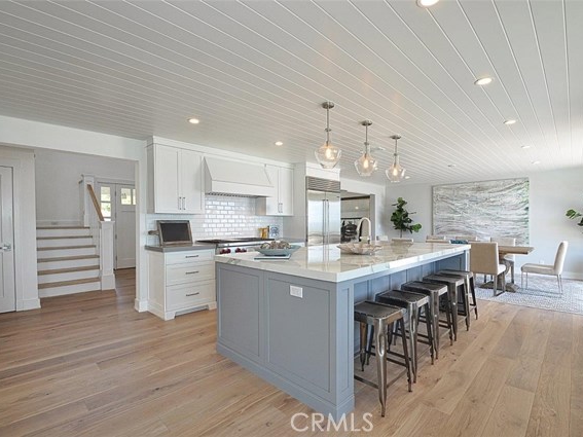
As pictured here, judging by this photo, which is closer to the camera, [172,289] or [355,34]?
[355,34]

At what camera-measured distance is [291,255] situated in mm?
2775

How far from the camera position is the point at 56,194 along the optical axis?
7.14 m

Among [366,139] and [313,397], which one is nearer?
[313,397]

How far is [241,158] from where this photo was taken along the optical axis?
16.5 ft

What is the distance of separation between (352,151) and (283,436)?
3900 mm

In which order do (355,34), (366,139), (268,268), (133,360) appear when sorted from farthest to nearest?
(366,139)
(133,360)
(268,268)
(355,34)

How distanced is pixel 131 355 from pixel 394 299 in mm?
2417

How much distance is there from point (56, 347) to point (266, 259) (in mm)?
2378

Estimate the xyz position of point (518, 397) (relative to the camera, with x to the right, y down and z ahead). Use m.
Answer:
(1.59, 1.25, 2.13)

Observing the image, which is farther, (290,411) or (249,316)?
(249,316)

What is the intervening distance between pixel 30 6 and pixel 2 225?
3.70 m

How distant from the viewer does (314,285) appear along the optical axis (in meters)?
1.99

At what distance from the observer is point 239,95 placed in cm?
270

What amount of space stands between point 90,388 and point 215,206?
309 centimetres

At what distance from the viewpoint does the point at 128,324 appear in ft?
12.0

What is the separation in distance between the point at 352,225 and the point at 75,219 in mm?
7624

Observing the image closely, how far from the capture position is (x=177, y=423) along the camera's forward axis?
1871 millimetres

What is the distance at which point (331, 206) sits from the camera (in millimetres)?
6236

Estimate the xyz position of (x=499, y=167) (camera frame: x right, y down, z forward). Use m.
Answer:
(4.25, -1.05, 6.23)

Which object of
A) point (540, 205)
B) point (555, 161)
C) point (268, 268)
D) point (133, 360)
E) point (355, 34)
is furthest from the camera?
point (540, 205)

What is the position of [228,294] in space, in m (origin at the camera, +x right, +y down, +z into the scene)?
(-0.56, 0.67, 2.70)

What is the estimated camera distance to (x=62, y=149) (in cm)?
355
